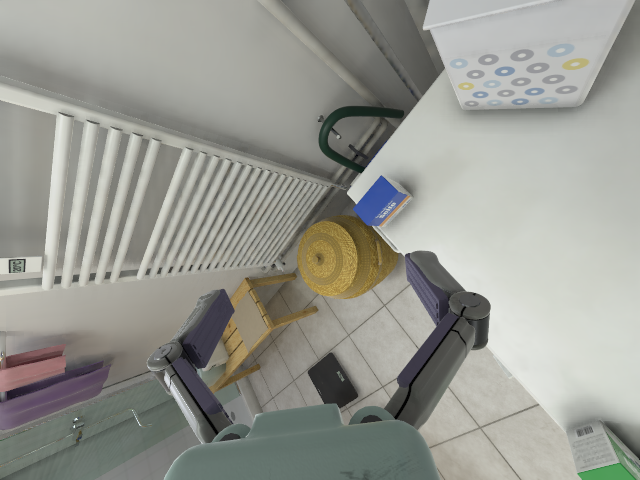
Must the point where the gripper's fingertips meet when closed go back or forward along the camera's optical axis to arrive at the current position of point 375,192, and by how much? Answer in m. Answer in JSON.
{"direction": "forward", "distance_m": 0.307}

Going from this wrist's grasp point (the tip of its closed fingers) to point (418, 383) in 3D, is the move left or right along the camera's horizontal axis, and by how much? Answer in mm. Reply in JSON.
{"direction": "right", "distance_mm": 28}

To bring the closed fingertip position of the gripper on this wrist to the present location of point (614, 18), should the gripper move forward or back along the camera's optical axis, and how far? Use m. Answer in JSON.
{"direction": "forward", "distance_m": 0.072}

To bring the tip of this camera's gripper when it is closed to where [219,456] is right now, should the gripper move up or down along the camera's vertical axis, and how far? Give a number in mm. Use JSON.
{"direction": "down", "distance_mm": 21}

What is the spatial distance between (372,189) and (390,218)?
0.267 feet

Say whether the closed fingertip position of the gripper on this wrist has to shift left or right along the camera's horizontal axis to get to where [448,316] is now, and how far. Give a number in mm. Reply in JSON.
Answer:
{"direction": "right", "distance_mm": 44}

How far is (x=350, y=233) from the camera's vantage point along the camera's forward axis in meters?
1.005

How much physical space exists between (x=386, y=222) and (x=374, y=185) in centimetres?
9.0

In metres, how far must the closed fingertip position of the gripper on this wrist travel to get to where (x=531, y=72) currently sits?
0.364

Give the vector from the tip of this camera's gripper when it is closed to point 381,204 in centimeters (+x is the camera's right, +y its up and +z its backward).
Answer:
(10.9, 8.4, -30.0)

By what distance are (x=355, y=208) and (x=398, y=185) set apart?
3.63 inches

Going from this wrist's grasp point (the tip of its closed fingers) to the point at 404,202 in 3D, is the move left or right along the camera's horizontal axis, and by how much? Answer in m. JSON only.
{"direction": "right", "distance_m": 0.162}

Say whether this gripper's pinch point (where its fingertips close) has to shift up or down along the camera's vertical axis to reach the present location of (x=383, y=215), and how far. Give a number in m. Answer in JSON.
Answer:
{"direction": "up", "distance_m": 0.067}

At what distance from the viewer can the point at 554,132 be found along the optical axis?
350 mm

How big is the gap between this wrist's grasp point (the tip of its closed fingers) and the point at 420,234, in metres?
0.389

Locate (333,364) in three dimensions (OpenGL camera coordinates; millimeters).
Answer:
(88, -812, -1606)

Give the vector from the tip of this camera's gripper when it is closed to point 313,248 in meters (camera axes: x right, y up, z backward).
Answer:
(-0.026, -0.015, -0.937)

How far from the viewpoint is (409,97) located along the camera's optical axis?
112.0 centimetres

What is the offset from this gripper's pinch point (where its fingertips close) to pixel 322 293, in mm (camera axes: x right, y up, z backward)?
(13, -211, -946)

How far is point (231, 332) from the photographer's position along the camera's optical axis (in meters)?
1.588
